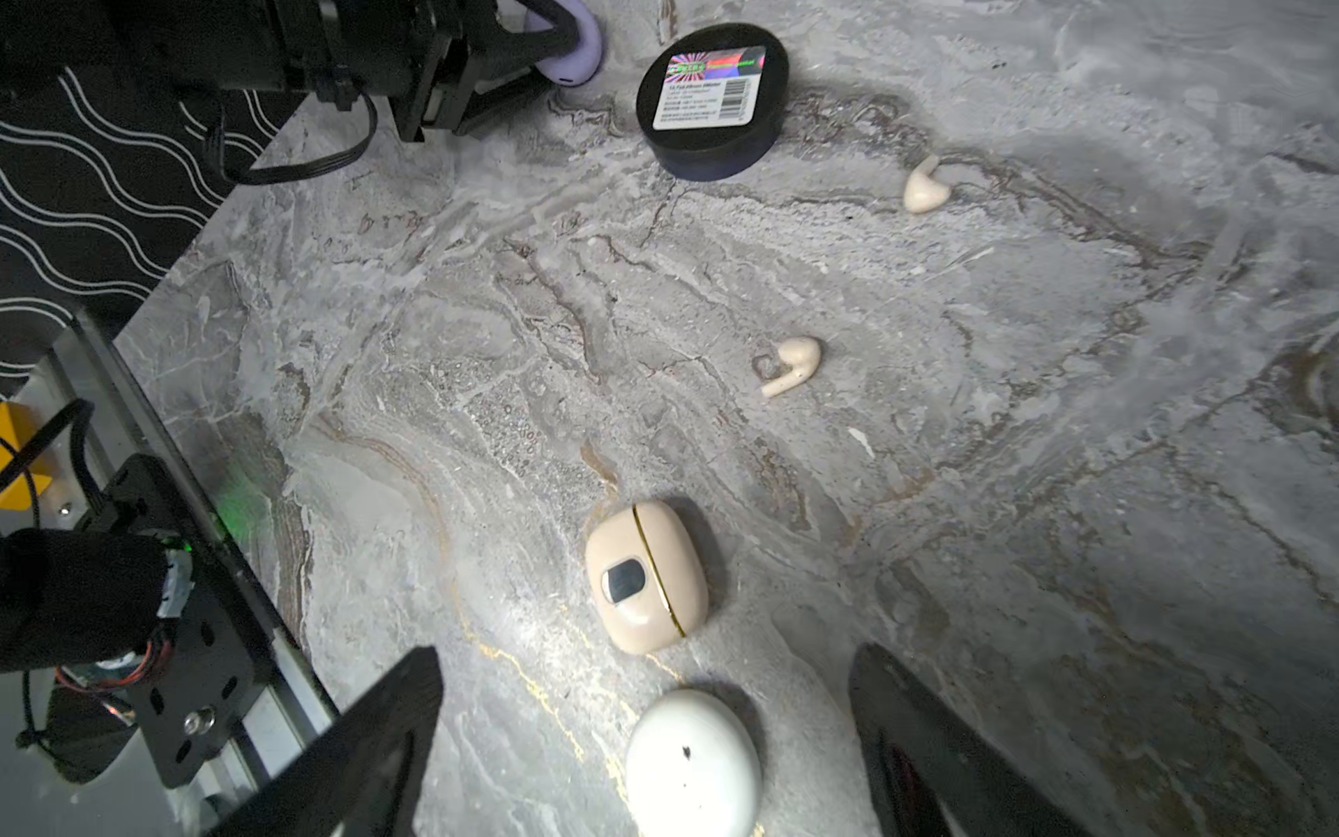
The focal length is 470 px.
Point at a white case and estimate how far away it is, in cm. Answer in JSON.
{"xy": [692, 761], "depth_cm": 16.3}
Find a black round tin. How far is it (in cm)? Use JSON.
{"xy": [713, 98], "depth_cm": 24.8}
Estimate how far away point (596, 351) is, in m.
0.249
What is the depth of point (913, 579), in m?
0.179
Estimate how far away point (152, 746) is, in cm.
23.9
